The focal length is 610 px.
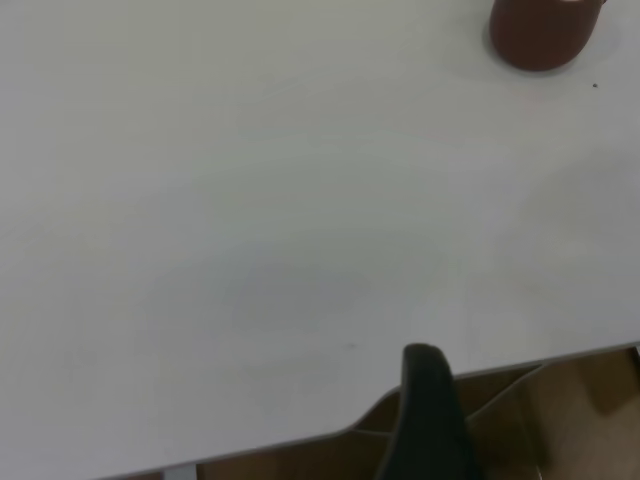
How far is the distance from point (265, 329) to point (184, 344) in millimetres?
62

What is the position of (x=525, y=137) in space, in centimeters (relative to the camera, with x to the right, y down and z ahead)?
(17.9, -9.9, 55.5)

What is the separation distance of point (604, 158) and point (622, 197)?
0.133ft

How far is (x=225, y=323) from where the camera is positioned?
476mm

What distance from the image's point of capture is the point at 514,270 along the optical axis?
49.7cm

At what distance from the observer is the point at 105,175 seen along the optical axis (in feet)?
1.756

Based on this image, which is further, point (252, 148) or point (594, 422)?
point (594, 422)

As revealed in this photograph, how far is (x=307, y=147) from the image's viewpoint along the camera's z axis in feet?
1.804

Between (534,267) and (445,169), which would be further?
(445,169)

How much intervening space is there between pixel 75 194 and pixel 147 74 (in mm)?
140

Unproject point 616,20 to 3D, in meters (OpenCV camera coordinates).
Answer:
(0.289, -0.227, 0.617)

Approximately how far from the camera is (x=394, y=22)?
617 mm

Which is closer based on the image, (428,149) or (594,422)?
(428,149)

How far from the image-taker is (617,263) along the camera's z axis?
0.501 m

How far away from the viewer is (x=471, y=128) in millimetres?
559

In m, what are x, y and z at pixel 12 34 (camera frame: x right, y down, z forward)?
(-0.309, -0.210, 0.607)

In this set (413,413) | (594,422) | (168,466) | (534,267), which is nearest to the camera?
(413,413)

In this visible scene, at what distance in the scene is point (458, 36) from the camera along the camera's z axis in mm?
609

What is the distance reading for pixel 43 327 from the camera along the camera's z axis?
474 millimetres

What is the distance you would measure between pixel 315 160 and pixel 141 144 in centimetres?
15.6

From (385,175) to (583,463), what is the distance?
1.046m

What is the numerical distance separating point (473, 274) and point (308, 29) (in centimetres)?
29.9

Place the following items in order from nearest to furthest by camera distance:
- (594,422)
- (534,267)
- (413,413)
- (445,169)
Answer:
(413,413)
(534,267)
(445,169)
(594,422)
